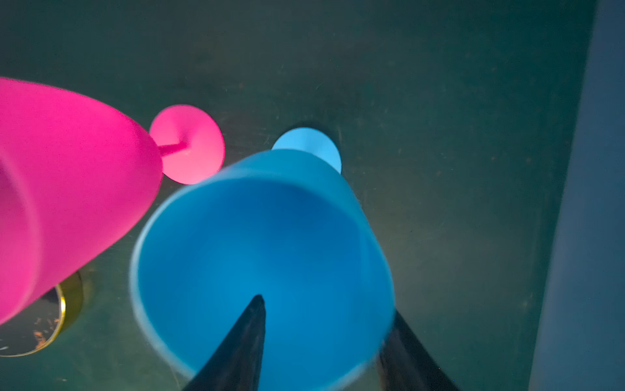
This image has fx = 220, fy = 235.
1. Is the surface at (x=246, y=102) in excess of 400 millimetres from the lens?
no
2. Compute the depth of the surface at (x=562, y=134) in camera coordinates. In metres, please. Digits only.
0.227
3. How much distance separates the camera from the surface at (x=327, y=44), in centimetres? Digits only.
20.6
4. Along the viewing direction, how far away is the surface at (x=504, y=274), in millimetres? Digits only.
261
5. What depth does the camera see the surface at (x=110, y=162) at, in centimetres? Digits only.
9.6
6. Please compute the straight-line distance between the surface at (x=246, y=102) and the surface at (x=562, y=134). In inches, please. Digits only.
12.8
